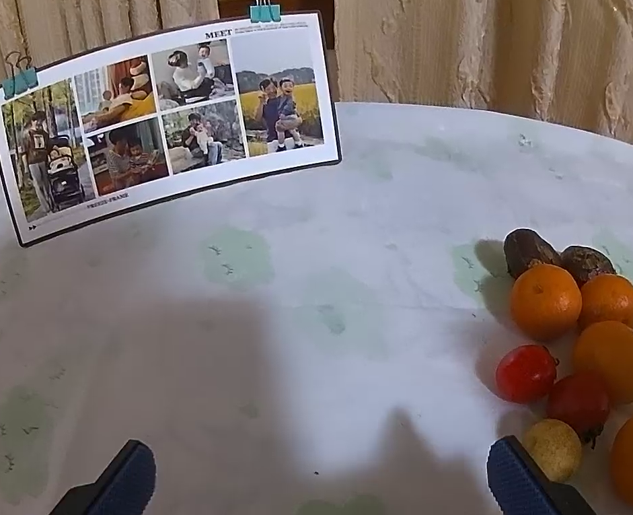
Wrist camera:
Estimate the camera's range to the point at <330, 456>. -> 14.8cm
Estimate how far from the lens the point at <13, 169> is. -> 27.6cm
Which is nearer to us in this shot, the point at <169, 375> or the point at <418, 40>? -> The point at <169, 375>
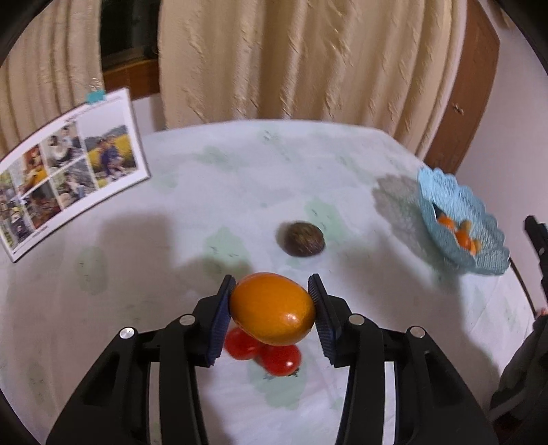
Estimate the camera's range to the point at <242, 381>. -> 12.4cm
Estimate how far from the lens the point at <273, 246> is. -> 21.1cm
Which is nearer to us in this shot, the point at <338, 363> or the point at <194, 189>? -> The point at <338, 363>
